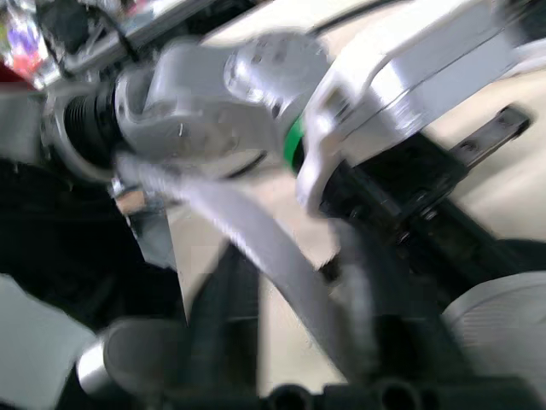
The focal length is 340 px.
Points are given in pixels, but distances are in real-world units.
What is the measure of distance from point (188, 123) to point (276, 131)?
45 mm

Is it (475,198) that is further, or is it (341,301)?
(475,198)

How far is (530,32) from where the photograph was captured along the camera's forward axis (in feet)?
0.73

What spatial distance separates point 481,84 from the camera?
0.08 meters

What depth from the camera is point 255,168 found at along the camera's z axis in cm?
27.5

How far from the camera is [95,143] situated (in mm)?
196

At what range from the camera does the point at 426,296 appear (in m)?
0.08

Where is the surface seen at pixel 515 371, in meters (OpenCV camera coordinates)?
(0.059, 0.040, 0.081)

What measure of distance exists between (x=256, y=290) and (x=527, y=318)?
73mm

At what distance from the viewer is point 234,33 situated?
526 millimetres

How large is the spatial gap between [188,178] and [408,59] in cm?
9.8

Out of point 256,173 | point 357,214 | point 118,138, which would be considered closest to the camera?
point 357,214

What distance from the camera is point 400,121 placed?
86mm

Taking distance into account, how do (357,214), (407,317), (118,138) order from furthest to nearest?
(118,138), (357,214), (407,317)

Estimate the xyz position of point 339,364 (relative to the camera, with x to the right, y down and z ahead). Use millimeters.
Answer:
(16, 38, 81)

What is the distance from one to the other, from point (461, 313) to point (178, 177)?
12.0 centimetres

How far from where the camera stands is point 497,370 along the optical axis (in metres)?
0.08

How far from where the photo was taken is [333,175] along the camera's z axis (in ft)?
0.37

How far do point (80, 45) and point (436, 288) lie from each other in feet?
4.29

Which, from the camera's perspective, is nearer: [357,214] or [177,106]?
[357,214]

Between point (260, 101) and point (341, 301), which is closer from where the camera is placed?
point (341, 301)

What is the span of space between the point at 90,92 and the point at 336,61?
169mm

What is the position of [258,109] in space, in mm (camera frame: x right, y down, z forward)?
(-8, -46, 154)
